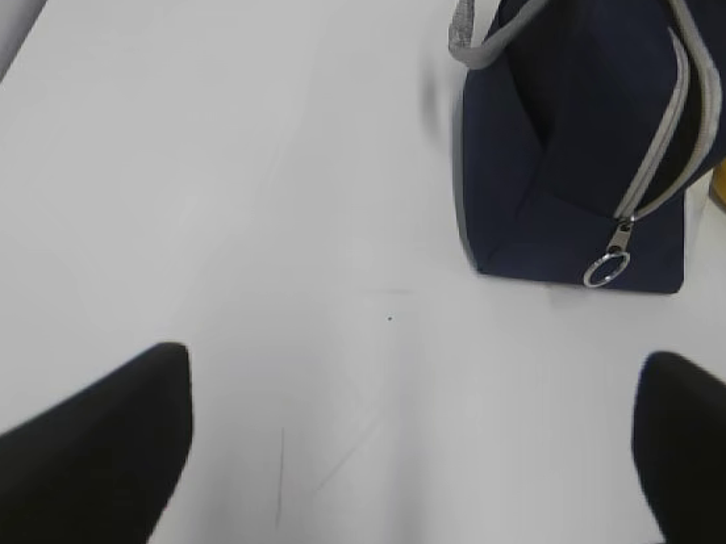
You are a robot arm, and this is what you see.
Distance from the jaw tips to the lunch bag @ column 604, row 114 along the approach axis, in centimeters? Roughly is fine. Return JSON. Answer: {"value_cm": 21}
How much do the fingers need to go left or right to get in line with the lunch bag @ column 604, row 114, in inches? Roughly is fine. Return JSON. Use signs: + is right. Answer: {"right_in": 4}
